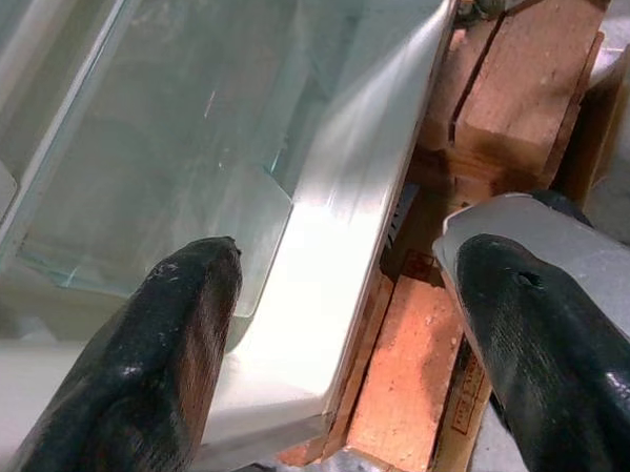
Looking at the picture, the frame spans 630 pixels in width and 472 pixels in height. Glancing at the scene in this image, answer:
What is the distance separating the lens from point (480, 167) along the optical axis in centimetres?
48.1

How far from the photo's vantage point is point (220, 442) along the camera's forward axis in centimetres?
18.9

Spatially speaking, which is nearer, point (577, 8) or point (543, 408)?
point (543, 408)

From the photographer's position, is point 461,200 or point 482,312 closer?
point 482,312

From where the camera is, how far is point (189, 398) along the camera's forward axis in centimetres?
7.1

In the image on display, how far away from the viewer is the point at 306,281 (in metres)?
0.34

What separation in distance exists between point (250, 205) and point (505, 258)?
10.32 inches

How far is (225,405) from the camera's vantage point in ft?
0.76

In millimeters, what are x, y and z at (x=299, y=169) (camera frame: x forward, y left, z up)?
(377, 14, 59)

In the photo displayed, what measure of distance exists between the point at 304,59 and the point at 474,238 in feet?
0.98

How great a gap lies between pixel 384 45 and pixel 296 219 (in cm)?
18.3

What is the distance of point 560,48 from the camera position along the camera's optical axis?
399 mm

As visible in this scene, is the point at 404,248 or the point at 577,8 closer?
the point at 577,8

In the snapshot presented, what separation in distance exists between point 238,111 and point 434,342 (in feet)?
1.06

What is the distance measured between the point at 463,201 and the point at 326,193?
26.3 centimetres

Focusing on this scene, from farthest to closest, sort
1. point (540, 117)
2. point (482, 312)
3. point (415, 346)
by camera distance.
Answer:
point (415, 346) → point (540, 117) → point (482, 312)

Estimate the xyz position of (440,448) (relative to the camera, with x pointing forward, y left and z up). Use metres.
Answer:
(0.447, -0.133, -0.225)

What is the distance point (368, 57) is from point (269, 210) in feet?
0.57

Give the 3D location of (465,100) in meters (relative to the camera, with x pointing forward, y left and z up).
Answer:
(0.426, -0.153, 0.138)

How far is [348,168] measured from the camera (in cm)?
36.7

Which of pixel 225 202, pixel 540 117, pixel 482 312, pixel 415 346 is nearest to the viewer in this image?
pixel 482 312

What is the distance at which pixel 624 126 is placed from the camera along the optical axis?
540mm

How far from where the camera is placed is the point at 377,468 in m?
0.49
